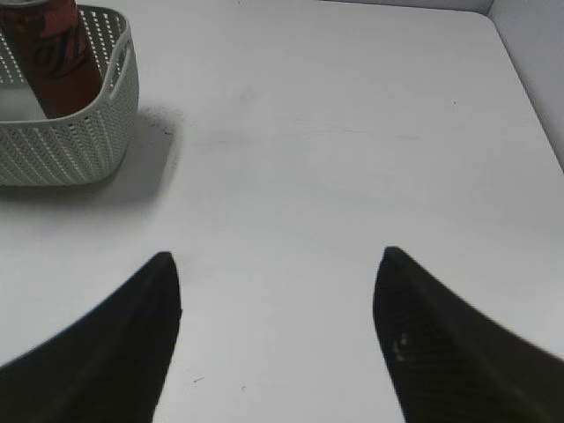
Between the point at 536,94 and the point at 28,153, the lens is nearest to the point at 28,153.
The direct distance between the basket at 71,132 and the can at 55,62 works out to 57 mm.
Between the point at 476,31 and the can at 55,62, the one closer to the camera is the can at 55,62.
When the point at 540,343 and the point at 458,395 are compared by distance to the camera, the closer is the point at 458,395.
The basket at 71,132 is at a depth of 306 mm.
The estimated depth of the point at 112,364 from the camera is 76 mm.
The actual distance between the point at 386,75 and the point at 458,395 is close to 492 mm.
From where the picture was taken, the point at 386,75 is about 522 mm away.
